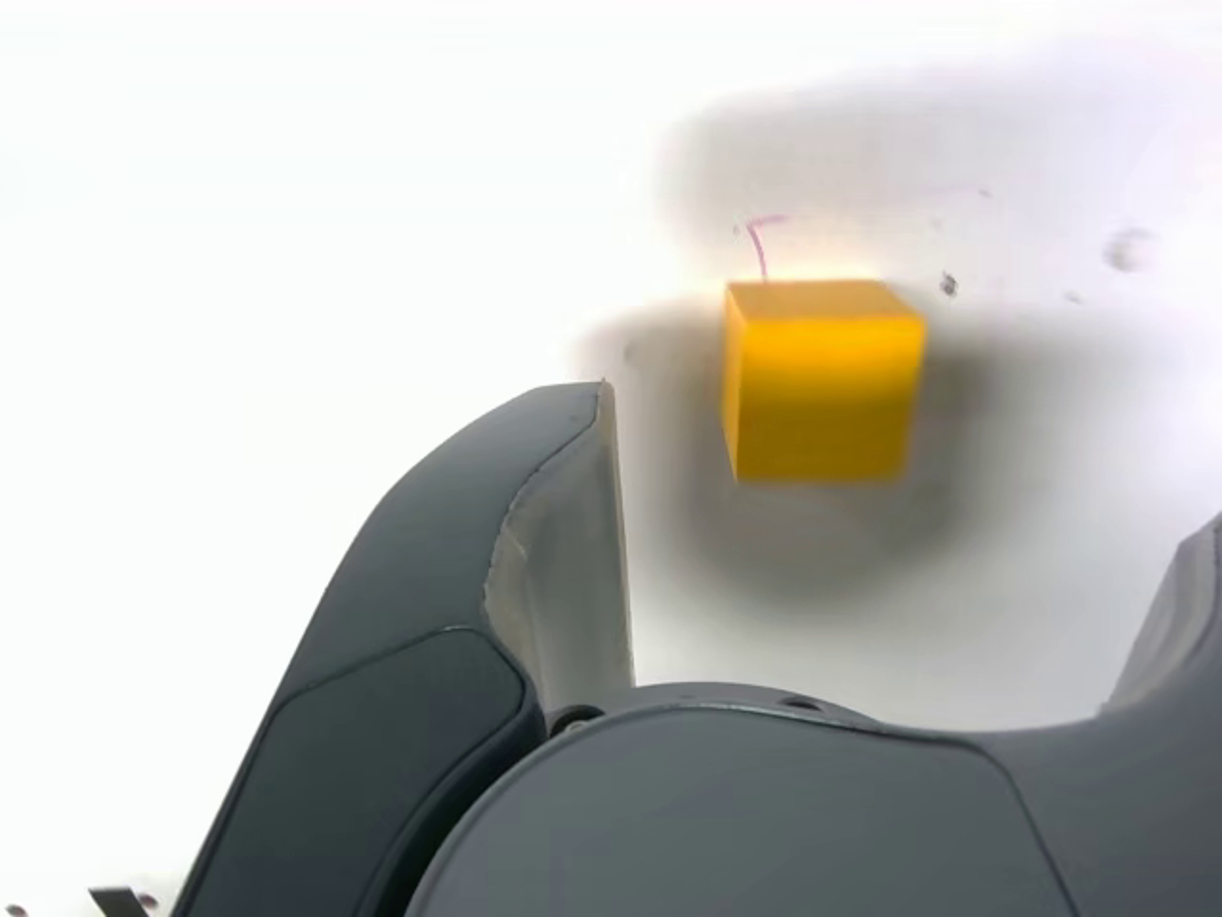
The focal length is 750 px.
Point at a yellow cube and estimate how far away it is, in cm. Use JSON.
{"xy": [821, 352], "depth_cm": 16.3}
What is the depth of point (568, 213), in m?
0.191
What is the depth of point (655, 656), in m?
0.249
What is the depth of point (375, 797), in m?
0.062
